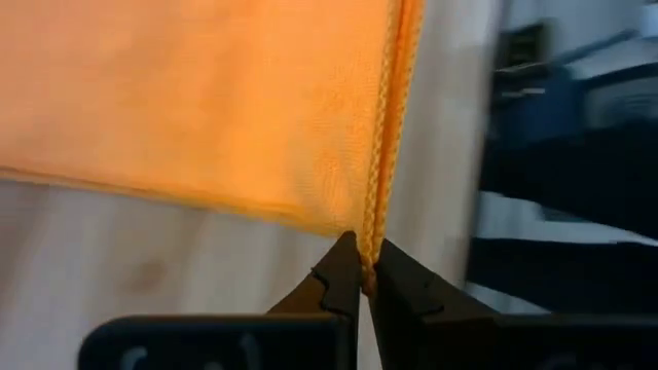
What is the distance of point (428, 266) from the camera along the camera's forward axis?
283 mm

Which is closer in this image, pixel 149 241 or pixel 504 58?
pixel 149 241

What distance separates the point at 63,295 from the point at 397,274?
0.15 meters

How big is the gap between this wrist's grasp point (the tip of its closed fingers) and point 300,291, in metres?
0.05

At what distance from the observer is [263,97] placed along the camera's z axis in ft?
0.62

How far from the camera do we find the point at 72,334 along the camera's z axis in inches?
5.74

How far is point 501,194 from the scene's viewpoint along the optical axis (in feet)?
1.10

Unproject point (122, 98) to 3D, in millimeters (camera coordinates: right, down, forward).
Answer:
(-100, -43, 157)

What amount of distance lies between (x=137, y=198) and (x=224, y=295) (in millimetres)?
69

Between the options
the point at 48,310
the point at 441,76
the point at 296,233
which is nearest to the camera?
the point at 48,310

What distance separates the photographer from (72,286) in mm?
146

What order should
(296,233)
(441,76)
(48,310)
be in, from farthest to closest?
1. (441,76)
2. (296,233)
3. (48,310)

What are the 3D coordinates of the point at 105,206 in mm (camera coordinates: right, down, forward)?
(-105, 8, 153)

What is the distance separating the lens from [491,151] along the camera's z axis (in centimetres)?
33.0

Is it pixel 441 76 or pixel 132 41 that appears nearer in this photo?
pixel 132 41

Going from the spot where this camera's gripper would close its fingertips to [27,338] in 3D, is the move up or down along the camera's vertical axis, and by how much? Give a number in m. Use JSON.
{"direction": "down", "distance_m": 0.044}

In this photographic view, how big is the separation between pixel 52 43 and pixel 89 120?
0.03 m

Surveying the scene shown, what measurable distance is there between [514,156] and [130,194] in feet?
1.10

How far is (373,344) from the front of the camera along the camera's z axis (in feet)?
0.82

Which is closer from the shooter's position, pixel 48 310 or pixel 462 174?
pixel 48 310

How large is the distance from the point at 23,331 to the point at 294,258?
0.13 m

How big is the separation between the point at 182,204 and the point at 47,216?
5.4 cm

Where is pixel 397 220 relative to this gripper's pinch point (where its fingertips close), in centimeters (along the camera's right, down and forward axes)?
(4.1, 0.6, 15.2)

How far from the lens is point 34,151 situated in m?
0.14

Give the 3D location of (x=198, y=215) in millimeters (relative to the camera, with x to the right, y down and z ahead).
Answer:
(-71, 14, 177)

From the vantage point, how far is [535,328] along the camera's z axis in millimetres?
34

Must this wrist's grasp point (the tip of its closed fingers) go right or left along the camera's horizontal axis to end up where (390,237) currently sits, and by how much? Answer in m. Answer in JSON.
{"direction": "right", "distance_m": 0.035}
